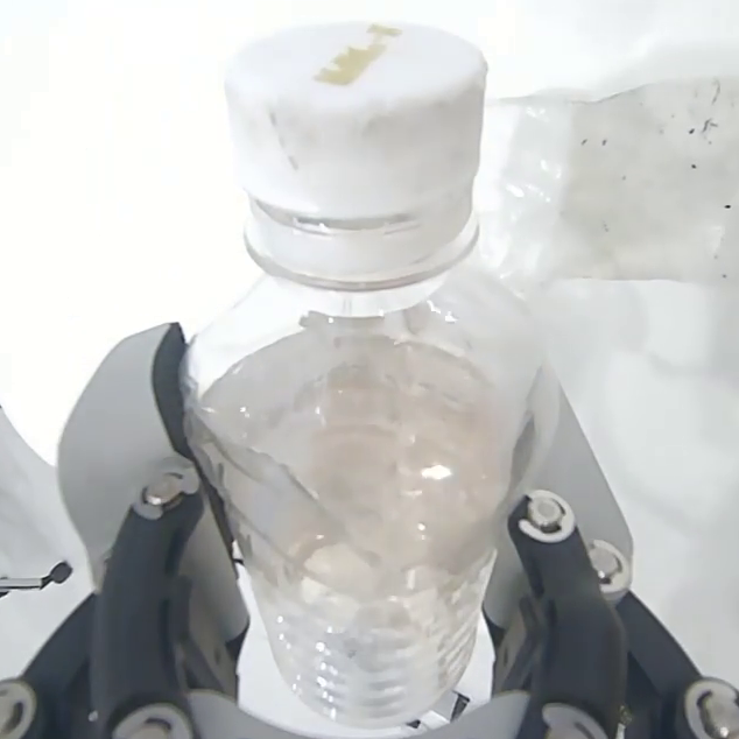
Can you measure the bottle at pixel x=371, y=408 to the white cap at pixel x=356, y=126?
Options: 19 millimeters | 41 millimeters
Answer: 41 millimeters
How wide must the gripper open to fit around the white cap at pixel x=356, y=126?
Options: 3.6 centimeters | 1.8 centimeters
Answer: 3.6 centimeters
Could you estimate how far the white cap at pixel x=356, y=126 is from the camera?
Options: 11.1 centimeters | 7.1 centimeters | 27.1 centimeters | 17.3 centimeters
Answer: 7.1 centimeters
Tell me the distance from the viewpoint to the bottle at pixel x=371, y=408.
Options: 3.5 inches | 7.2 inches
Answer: 3.5 inches
